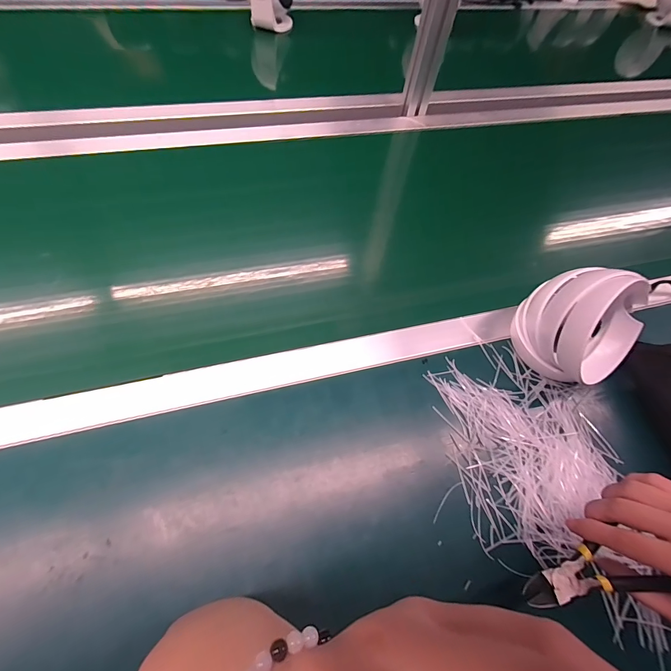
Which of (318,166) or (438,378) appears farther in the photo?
(318,166)

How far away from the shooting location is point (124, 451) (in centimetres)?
33.5

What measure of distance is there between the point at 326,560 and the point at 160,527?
150mm

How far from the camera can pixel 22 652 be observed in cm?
26.2

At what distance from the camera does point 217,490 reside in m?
0.326

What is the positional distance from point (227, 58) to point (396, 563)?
122.5 cm

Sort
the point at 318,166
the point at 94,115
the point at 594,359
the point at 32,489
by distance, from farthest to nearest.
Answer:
1. the point at 318,166
2. the point at 94,115
3. the point at 594,359
4. the point at 32,489

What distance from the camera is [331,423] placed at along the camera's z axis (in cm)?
36.6

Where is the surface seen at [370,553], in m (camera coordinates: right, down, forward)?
(0.032, 0.197, 0.311)

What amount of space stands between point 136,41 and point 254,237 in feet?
1.929

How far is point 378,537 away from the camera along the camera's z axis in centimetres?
31.8

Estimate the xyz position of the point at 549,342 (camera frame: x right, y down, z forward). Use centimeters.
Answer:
(22.8, 0.7, 36.7)

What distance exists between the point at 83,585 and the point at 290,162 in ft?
3.126

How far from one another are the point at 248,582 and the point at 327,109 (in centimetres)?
78.5

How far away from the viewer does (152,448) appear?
1.106 feet

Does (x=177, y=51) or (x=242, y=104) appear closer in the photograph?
(x=242, y=104)

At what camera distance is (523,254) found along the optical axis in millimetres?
1099

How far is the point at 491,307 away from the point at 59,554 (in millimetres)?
1325

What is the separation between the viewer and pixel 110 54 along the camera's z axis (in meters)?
1.087

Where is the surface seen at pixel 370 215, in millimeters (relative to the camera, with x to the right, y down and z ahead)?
(94, -321, 926)

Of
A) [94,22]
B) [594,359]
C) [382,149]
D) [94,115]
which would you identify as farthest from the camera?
[94,22]

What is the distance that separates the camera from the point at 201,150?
3.140 feet

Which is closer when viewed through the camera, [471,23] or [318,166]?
[318,166]
